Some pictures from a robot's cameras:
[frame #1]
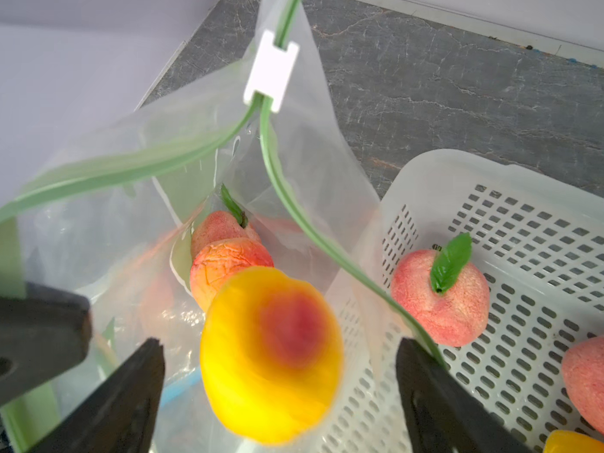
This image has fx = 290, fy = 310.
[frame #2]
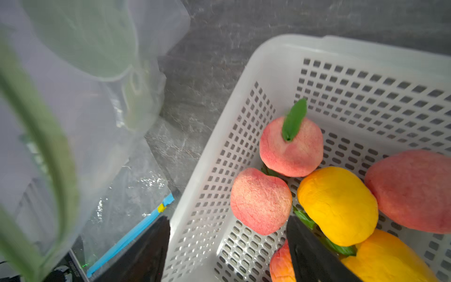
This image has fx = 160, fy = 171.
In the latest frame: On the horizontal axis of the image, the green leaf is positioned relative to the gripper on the right.
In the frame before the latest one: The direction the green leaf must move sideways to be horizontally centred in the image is left.
